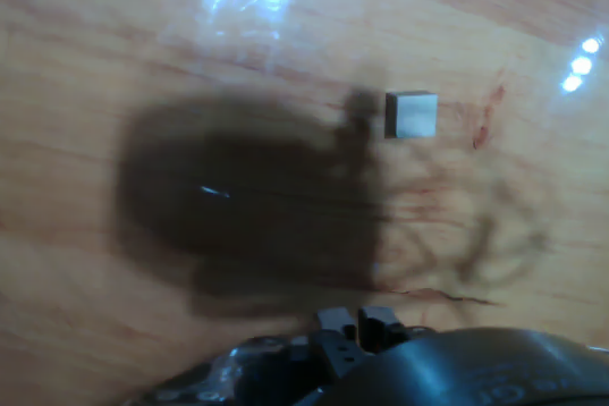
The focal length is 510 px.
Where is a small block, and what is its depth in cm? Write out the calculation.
Pixel: (411, 110)
Endpoints: (386, 114), (436, 114)
Size in pixels = 436 - 386 = 50 px
Actual size ≈ 3.6 cm
Depth = focal length × actual size / size in pixels = 510 × 3.6 / 50 = 36.7 cm
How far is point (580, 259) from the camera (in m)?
0.453
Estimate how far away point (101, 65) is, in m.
0.380
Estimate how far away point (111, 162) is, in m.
0.403
